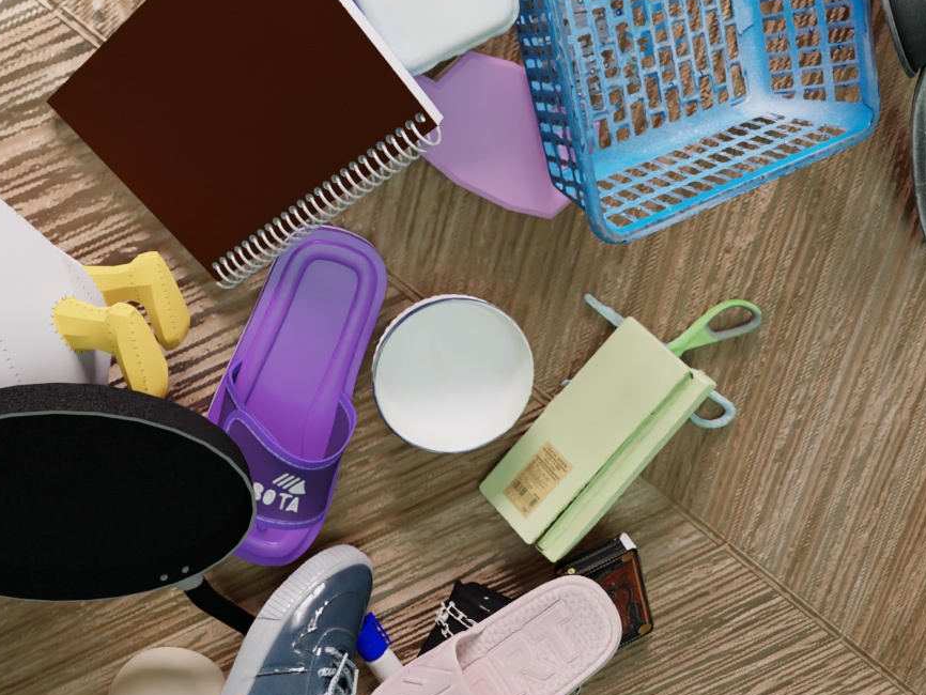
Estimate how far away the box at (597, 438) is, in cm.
77.9
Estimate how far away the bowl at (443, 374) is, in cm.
72.6
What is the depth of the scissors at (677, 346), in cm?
78.5
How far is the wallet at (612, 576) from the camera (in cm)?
81.6
